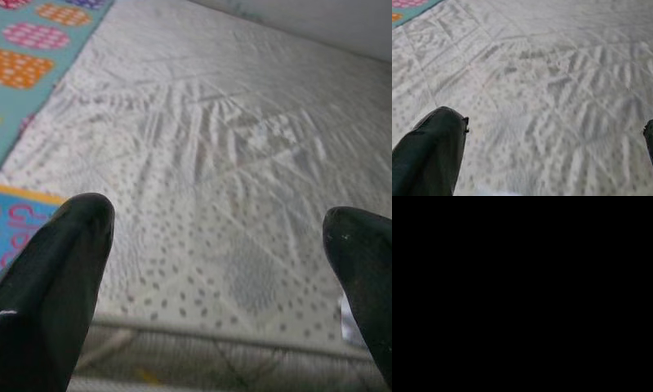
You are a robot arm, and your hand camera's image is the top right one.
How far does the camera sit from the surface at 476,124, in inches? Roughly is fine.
Somewhere near 18 in.

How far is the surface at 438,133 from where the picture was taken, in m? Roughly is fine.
0.08 m or so.

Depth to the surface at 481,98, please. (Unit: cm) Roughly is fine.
I'd estimate 52 cm.

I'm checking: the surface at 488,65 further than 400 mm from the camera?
yes

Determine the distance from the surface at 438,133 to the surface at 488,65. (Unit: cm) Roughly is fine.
Roughly 54 cm in a straight line.

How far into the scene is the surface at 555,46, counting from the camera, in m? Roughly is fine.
That's 0.71 m.

